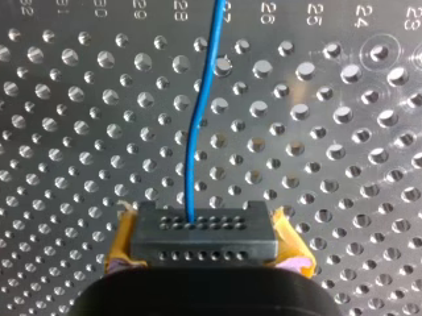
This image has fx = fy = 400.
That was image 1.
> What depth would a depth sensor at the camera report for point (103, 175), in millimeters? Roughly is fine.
roughly 241 millimetres
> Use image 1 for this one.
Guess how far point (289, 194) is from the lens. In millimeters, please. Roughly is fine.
roughly 221 millimetres
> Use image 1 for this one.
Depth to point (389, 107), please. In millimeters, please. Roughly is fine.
roughly 189 millimetres
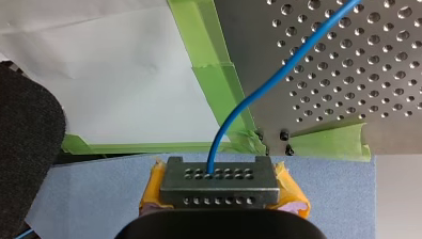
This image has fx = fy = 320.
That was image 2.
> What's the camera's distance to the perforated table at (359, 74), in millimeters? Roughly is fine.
roughly 284 millimetres
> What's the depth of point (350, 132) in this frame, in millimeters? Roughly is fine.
roughly 334 millimetres
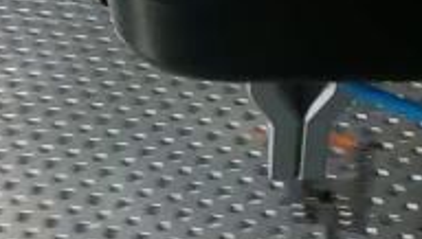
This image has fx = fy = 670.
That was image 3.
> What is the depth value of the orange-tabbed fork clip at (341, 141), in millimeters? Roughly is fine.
roughly 413 millimetres
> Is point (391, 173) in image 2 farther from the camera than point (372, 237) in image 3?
yes
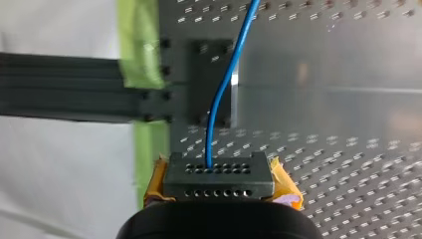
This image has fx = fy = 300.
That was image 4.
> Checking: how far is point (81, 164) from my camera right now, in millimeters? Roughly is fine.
roughly 441 millimetres
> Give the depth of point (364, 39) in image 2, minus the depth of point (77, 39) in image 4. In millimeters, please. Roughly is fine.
-117 millimetres
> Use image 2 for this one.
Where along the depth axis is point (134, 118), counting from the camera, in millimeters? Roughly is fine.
roughly 424 millimetres
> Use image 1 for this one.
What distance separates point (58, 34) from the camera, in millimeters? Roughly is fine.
roughly 203 millimetres
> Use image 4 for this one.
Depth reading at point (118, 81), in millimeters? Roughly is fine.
roughly 388 millimetres
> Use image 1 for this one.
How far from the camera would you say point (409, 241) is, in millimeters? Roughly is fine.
roughly 221 millimetres
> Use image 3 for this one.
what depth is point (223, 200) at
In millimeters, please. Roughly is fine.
roughly 405 millimetres
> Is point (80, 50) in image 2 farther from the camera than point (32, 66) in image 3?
no
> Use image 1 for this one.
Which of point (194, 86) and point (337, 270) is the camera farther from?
point (337, 270)
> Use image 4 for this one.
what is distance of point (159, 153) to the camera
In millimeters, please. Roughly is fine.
roughly 393 millimetres
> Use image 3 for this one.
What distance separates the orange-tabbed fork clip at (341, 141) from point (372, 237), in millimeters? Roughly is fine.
roughly 68 millimetres
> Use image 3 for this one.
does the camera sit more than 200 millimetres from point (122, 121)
yes
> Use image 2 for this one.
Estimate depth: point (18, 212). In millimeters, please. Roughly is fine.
roughly 402 millimetres
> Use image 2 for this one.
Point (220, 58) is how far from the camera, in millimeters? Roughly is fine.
roughly 306 millimetres
